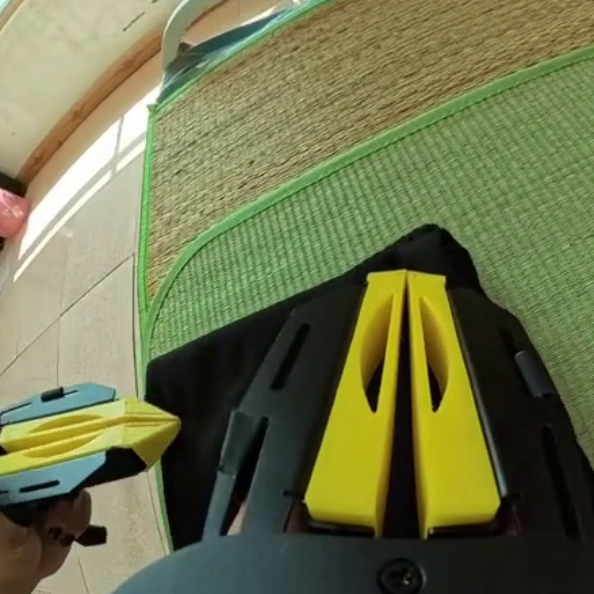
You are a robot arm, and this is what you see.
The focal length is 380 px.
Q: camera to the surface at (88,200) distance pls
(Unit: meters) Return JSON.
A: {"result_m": 1.625}
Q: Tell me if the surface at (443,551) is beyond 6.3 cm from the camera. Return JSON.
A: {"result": false}
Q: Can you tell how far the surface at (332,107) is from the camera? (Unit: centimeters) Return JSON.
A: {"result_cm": 26.6}
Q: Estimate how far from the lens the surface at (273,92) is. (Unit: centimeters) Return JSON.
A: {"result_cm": 30.6}
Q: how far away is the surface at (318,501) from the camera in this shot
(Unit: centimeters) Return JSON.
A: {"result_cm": 6.1}
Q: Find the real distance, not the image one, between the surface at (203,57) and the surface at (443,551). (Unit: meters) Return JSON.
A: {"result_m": 0.486}
